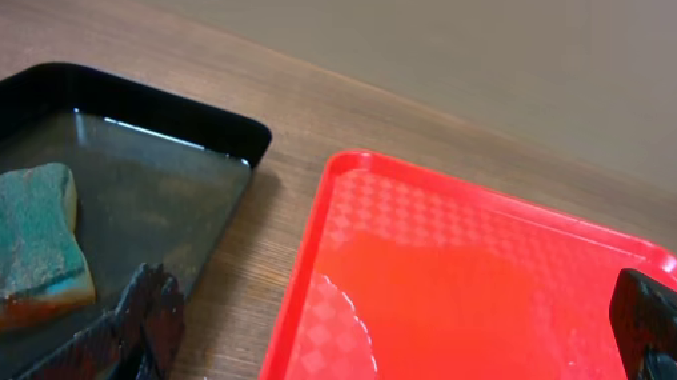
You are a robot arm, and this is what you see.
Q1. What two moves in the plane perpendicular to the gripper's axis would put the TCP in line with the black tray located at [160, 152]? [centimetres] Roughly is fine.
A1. Left 19 centimetres, down 9 centimetres

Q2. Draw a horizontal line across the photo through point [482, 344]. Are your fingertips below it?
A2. No

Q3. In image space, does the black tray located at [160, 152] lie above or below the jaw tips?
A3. Above

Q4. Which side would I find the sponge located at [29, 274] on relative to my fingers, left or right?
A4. Left

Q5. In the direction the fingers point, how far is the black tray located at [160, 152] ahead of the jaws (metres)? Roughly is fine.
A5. 0.24 metres

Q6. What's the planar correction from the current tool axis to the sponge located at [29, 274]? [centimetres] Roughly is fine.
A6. Left 18 centimetres, down 8 centimetres

